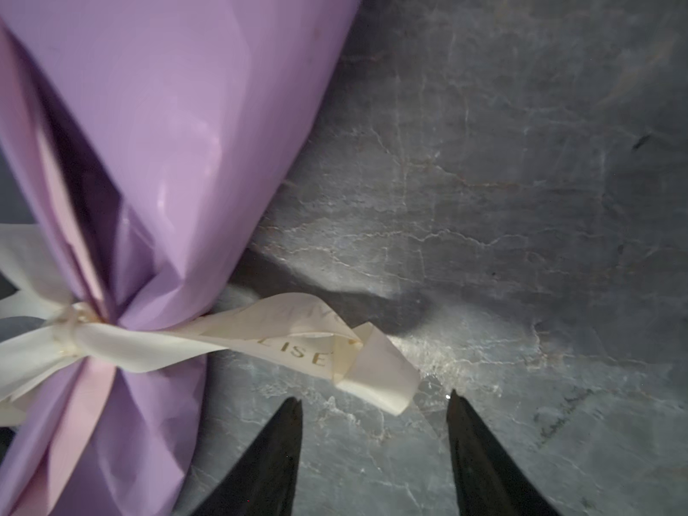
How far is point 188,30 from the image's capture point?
63 millimetres

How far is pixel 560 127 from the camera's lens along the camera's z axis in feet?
0.325

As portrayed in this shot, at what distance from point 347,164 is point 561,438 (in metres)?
0.150

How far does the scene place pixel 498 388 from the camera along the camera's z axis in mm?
127

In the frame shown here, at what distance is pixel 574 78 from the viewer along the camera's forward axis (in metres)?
0.095

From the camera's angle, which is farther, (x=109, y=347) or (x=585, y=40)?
(x=109, y=347)

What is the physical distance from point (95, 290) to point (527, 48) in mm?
182

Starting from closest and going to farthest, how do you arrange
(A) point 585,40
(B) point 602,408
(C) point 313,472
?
1. (A) point 585,40
2. (B) point 602,408
3. (C) point 313,472

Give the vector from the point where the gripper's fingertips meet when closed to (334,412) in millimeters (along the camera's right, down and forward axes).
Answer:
(-14, 33, 72)

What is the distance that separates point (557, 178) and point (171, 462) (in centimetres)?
23.4

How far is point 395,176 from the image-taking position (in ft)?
0.417

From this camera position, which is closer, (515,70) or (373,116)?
(515,70)

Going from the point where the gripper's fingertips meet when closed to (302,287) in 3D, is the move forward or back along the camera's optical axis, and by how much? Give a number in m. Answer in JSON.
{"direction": "forward", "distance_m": 0.063}

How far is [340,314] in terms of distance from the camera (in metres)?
0.152

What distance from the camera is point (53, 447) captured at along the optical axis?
0.437ft

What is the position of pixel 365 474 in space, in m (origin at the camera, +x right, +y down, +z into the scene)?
(0.013, 0.115, 0.167)

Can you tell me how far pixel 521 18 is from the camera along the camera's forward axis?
0.097 meters

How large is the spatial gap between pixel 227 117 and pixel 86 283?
3.70 inches

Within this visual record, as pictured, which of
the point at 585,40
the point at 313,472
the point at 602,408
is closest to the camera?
the point at 585,40

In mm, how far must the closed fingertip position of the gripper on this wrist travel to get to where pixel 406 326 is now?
52

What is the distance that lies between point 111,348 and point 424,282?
0.129 meters

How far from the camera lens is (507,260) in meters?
0.115

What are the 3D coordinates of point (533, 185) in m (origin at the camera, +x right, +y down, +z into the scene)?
(0.075, -0.027, 0.106)

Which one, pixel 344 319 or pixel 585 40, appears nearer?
pixel 585 40

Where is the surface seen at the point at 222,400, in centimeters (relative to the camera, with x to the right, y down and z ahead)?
(-7.7, 8.7, 20.1)

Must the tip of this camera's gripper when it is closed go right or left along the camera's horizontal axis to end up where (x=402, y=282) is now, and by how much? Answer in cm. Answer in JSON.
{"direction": "right", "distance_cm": 1.9}
